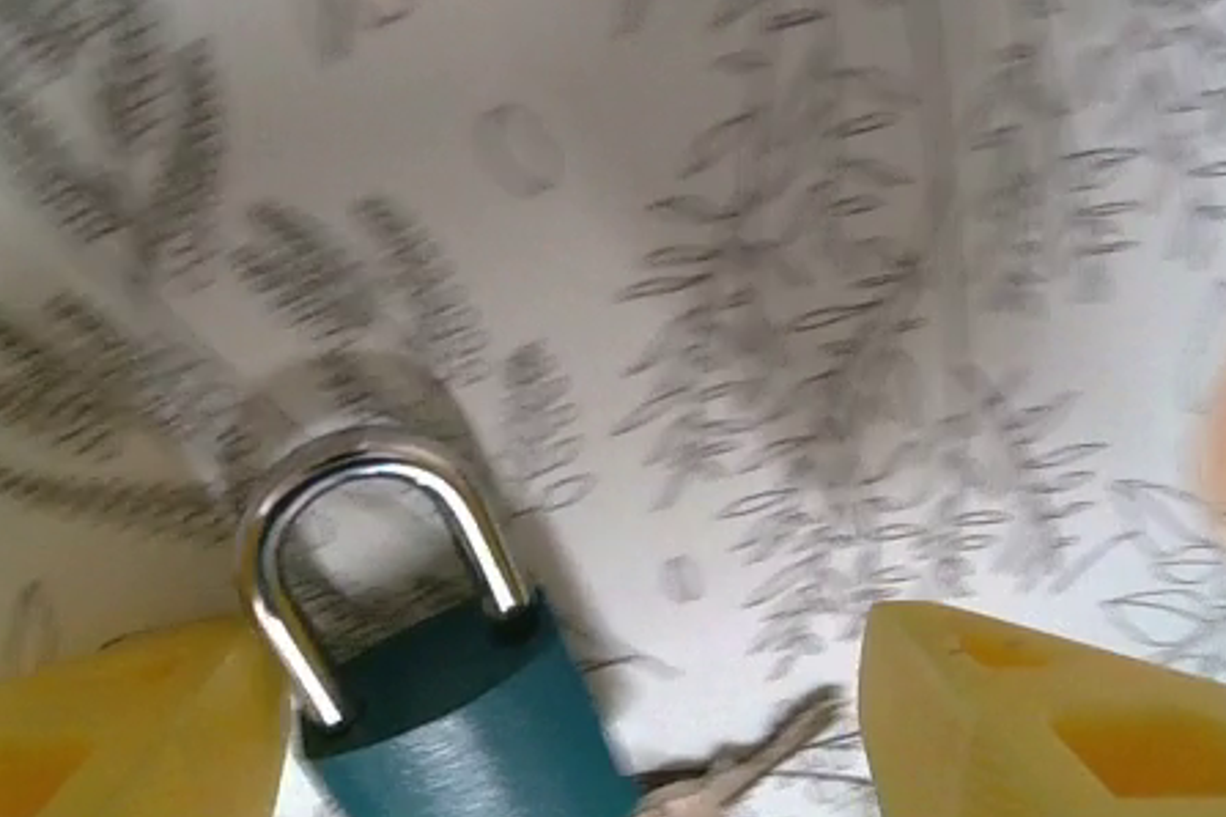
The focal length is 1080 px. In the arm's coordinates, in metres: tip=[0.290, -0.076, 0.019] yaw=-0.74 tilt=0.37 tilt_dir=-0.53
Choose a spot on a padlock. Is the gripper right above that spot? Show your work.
Padlock: pixel (456, 769)
Going straight down, the gripper lands at: (547, 638)
Gap right in the picture ≈ -0.010 m
Gap up in the picture ≈ -0.009 m
Picture right, in the arm's axes = (cos(yaw), sin(yaw)) = (cos(-0.74), sin(-0.74)) = (0.738, -0.674)
Picture up, in the arm's axes = (-sin(yaw), cos(yaw)) = (0.674, 0.738)
Move = gap right × picture right + gap up × picture up = -0.010 × (0.738, -0.674) + (-0.009) × (0.674, 0.738) = (-0.013, 0.000) m
Goal = tip + move = (0.290, -0.076) + (-0.013, 0.000) = (0.277, -0.076) m
Distance to move = √((-0.013)² + 0.000²) = 0.013 m
Lined up (within 0.02 m)? 0.013 < 0.02, so yes
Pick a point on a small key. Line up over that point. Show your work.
Small key: pixel (730, 779)
Going straight down, the gripper lands at: (547, 638)
Gap right in the picture ≈ 0.024 m
Gap up in the picture ≈ -0.031 m
Picture right, in the arm's axes = (cos(yaw), sin(yaw)) = (cos(-0.74), sin(-0.74)) = (0.738, -0.674)
Picture up, in the arm's axes = (-sin(yaw), cos(yaw)) = (0.674, 0.738)
Move = gap right × picture right + gap up × picture up = 0.024 × (0.738, -0.674) + (-0.031) × (0.674, 0.738) = (-0.003, -0.039) m
Goal = tip + move = (0.290, -0.076) + (-0.003, -0.039) = (0.287, -0.115) m
Distance to move = √((-0.003)² + (-0.039)²) = 0.039 m
Lined up already (within 0.02 m)? 0.039 ≥ 0.02, so no
